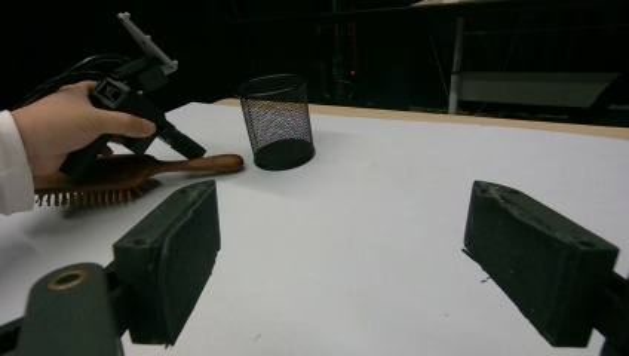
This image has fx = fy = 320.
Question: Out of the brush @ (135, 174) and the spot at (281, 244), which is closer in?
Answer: spot at (281, 244)

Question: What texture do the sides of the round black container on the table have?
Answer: A wire mesh

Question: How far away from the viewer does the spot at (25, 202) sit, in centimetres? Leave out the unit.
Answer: 29.7

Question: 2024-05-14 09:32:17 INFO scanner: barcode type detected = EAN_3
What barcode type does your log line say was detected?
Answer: EAN_3

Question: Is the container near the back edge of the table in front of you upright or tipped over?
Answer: It is standing upright.

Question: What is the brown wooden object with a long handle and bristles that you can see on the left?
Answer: A hairbrush

